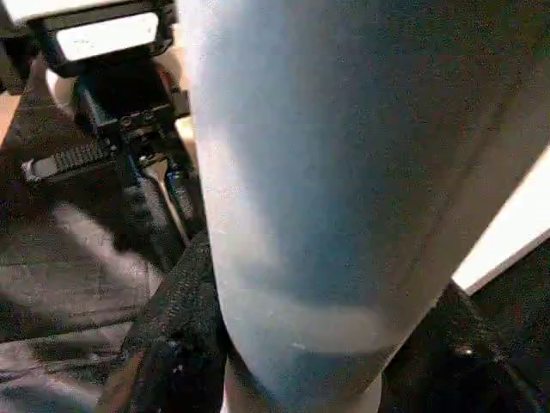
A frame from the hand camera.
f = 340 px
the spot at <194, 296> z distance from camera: 77 millimeters
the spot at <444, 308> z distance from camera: 77 millimeters
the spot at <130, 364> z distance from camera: 63 millimeters
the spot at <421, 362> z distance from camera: 78 millimeters
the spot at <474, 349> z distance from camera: 68 millimeters
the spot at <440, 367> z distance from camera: 73 millimeters
